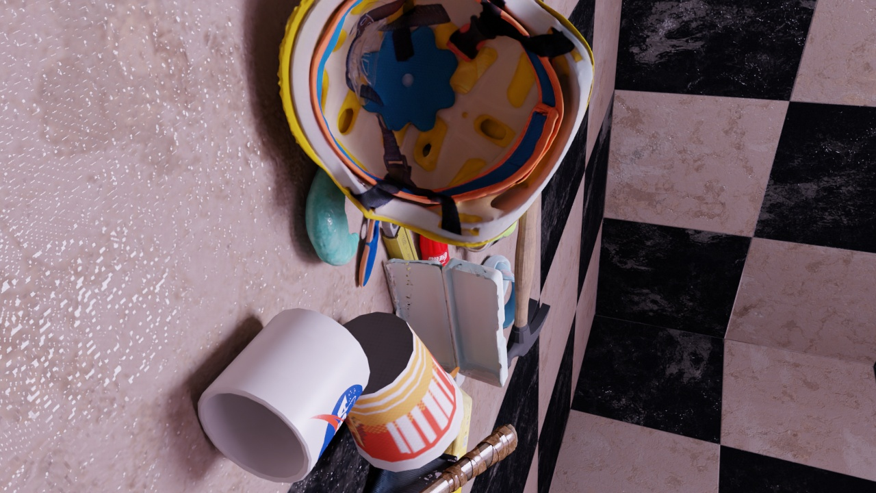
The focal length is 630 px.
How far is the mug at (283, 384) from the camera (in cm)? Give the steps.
Opposite edges: (349, 332), (229, 460)
Real span: about 13.3 cm
Apparent span = sqrt((349 - 229)^2 + (460 - 332)^2) = 175 px
Distance from the camera = focal length * real span / apparent span = 630 * 13.3 / 175 = 47.9 cm
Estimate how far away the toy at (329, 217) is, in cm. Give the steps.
Opposite edges: (315, 173), (346, 264)
Real span: about 8.4 cm
Apparent span = sqrt((346 - 315)^2 + (264 - 173)^2) = 96 px
Distance from the camera = focal length * real span / apparent span = 630 * 8.4 / 96 = 55.1 cm
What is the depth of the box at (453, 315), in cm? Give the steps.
Opposite edges: (460, 259), (461, 374)
Real span: about 13.7 cm
Apparent span = sqrt((461 - 460)^2 + (374 - 259)^2) = 115 px
Distance from the camera = focal length * real span / apparent span = 630 * 13.7 / 115 = 75.1 cm
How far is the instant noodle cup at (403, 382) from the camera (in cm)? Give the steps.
Opposite edges: (395, 315), (395, 472)
Real span: about 15.7 cm
Apparent span = 472 - 315 = 157 px
Distance from the camera = focal length * real span / apparent span = 630 * 15.7 / 157 = 63.0 cm
